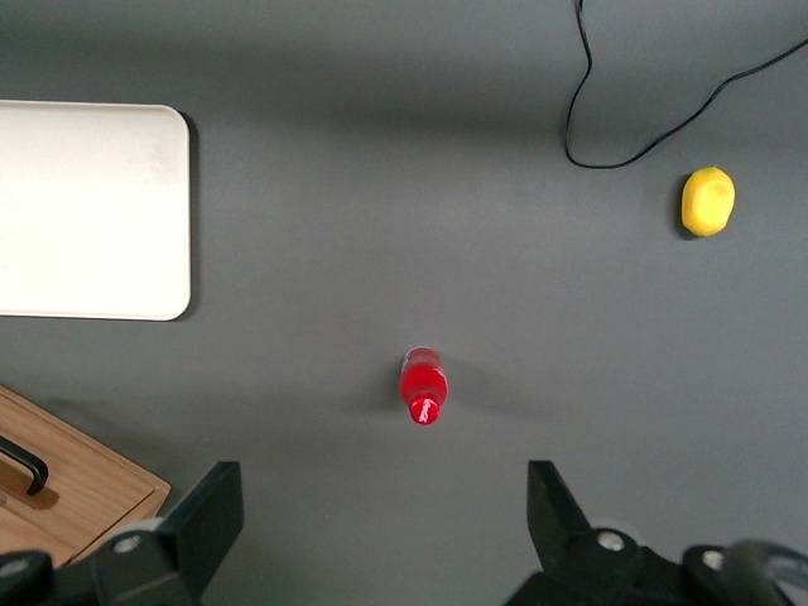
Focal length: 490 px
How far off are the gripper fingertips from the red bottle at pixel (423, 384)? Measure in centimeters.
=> roughly 33.4 cm
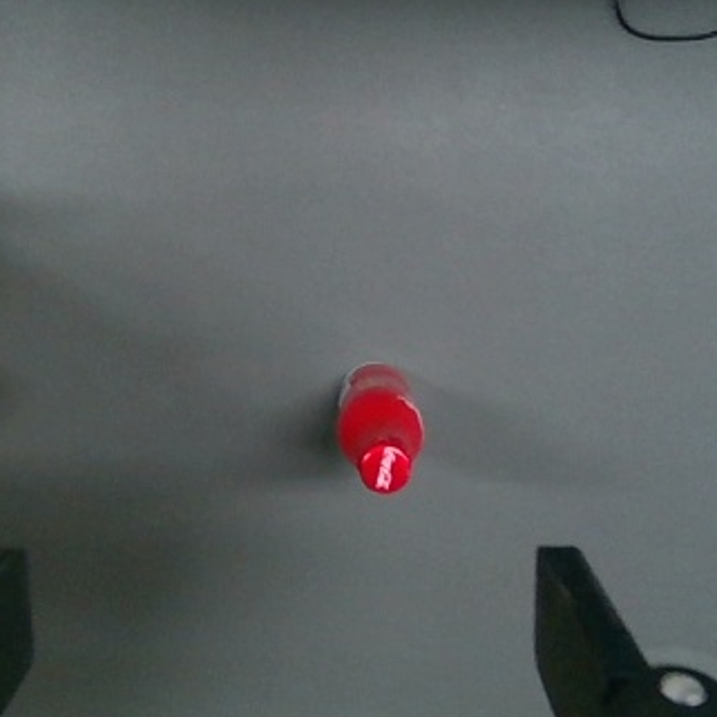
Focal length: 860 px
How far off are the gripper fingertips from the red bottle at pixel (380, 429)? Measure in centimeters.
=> roughly 32.2 cm
